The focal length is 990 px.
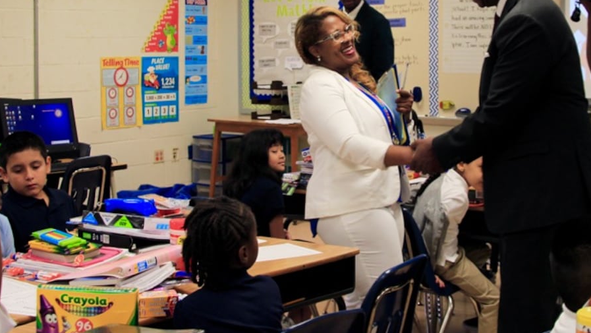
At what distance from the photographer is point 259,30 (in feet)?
29.3

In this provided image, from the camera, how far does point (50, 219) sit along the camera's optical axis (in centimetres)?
414

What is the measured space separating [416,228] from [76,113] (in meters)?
4.51

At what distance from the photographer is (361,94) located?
363 cm

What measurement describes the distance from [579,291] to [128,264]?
1.51 m

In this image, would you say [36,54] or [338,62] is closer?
[338,62]

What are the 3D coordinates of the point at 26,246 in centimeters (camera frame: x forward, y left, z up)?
(399, 106, -31)

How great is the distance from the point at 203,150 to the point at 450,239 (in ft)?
16.0

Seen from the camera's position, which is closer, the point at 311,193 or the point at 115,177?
the point at 311,193

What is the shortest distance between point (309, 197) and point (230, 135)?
5157mm

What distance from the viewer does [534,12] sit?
2721 millimetres

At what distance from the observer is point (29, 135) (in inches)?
174

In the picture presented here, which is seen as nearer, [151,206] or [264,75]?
[151,206]

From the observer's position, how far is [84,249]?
3.32 metres

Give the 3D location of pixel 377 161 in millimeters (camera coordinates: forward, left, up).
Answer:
(3406, -285, 16)

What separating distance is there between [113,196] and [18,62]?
1.24 meters

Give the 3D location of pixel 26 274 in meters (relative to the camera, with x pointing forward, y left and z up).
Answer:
(3.22, 0.86, -0.34)

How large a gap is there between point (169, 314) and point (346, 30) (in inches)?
52.0

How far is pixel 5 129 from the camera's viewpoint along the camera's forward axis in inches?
249

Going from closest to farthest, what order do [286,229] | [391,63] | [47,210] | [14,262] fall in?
[14,262]
[47,210]
[286,229]
[391,63]

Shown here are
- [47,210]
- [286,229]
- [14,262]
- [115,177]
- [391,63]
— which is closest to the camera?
[14,262]

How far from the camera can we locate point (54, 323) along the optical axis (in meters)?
2.39

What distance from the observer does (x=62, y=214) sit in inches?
166
